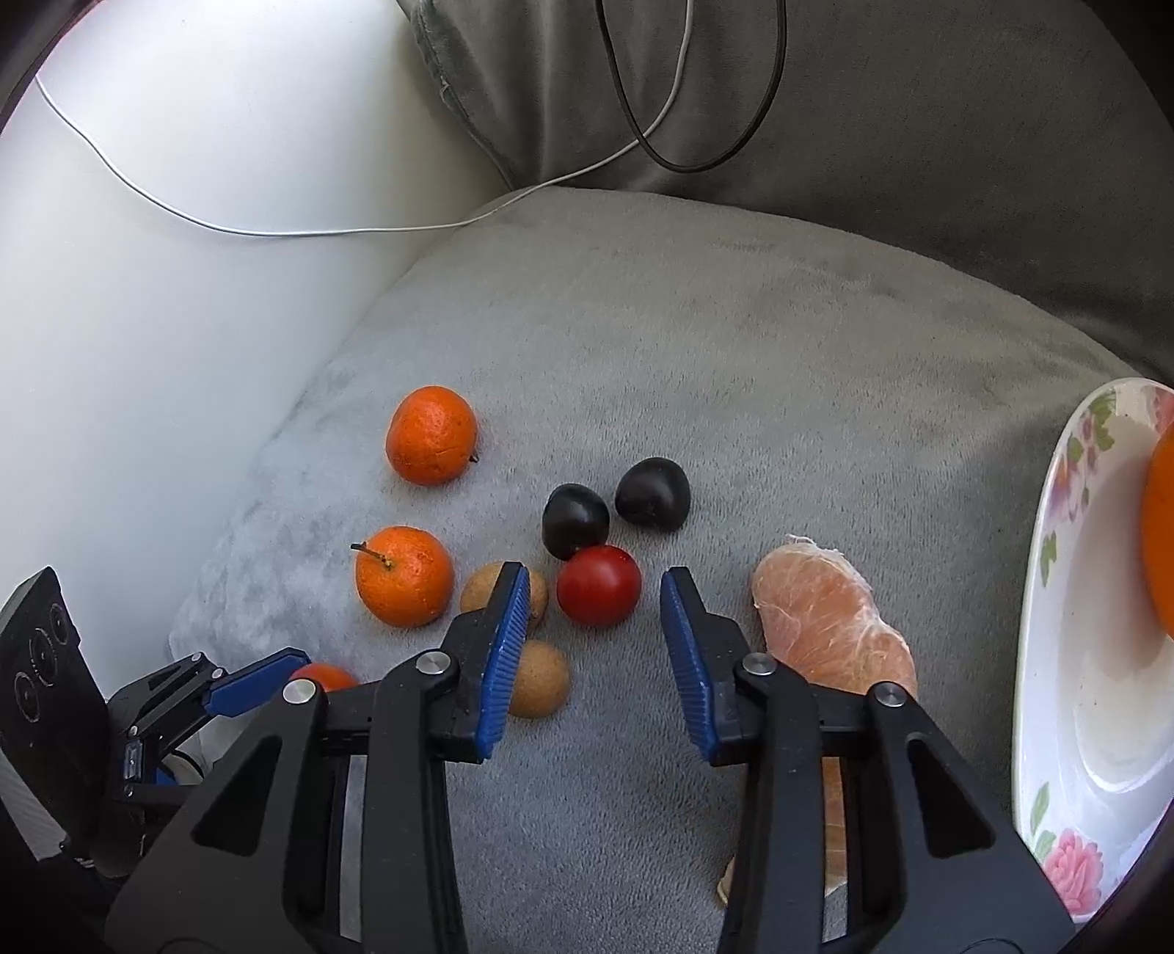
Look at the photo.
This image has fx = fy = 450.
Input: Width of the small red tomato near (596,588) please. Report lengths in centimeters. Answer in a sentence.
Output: To grasp the small red tomato near (596,588), the gripper must open about 2.4 centimeters.
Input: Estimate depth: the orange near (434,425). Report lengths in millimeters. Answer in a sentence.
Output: The distance between the lens and the orange near (434,425) is 165 millimeters.
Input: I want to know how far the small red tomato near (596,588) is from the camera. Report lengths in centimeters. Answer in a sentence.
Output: In this image, the depth of the small red tomato near (596,588) is roughly 12.2 centimeters.
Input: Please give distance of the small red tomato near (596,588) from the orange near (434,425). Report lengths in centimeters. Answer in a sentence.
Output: The small red tomato near (596,588) and the orange near (434,425) sit about 8.9 centimeters from each other.
